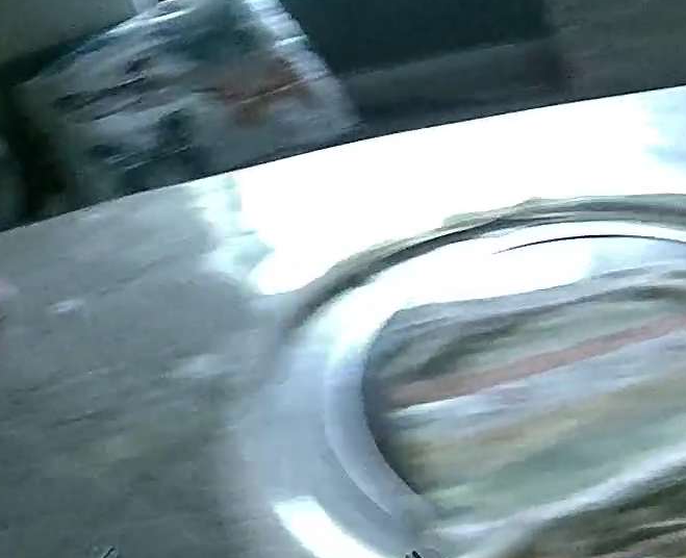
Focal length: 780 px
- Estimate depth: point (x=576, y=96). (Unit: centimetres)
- Close to 180 centimetres.
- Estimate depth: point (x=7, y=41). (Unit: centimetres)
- Close to 187 centimetres.
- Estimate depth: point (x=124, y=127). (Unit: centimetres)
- Close to 157 centimetres.
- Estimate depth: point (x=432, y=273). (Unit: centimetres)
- Close to 40 centimetres.
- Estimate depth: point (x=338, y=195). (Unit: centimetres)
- Close to 52 centimetres.
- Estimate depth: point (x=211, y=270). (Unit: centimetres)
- Close to 45 centimetres.
